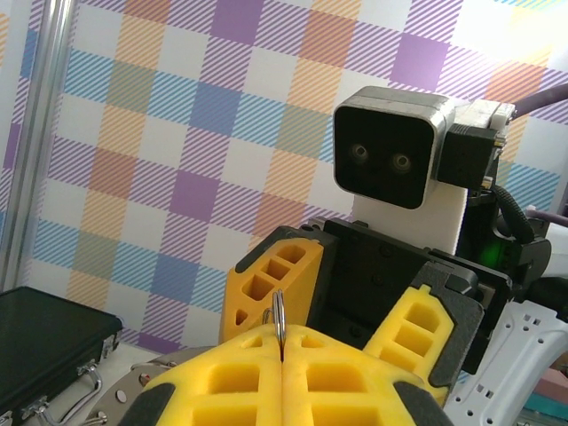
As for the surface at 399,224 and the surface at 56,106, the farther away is the surface at 56,106.
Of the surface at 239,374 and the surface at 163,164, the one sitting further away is the surface at 163,164.
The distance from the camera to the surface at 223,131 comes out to six hundred eighty-three millimetres.
